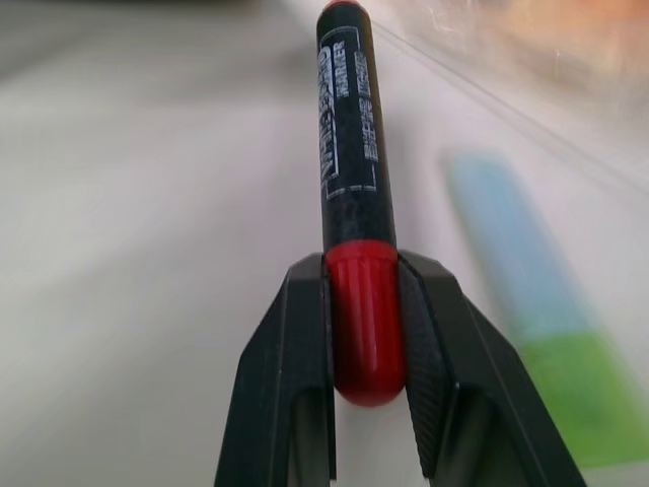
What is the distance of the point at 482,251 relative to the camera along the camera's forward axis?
142 millimetres

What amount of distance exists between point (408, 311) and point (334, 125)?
5.4cm

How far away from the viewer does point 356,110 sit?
0.348 feet

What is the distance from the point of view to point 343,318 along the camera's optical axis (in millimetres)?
80

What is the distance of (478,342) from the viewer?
6.3 centimetres

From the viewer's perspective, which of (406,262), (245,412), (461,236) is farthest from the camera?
(461,236)

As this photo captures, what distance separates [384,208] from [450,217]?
2.57 inches

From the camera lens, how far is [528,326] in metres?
0.126

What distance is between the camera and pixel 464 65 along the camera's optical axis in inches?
9.01

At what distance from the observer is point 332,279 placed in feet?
0.281

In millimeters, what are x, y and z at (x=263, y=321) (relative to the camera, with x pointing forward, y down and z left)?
(69, 13, 10)

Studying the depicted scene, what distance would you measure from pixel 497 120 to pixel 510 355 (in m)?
0.173

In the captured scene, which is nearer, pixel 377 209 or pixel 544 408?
pixel 544 408

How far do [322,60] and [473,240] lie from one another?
8.1 cm

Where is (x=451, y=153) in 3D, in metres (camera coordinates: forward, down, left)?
(0.176, -0.039, -0.058)

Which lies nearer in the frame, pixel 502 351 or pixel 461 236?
pixel 502 351

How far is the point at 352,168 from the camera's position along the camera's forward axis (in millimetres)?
98

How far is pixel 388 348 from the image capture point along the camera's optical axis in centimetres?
7.5

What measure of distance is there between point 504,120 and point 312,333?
0.611 ft

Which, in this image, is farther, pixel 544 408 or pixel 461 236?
pixel 461 236

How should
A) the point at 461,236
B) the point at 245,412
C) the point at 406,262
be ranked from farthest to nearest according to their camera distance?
the point at 461,236 > the point at 406,262 > the point at 245,412

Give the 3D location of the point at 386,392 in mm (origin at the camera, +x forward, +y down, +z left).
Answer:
(75, 28, -13)
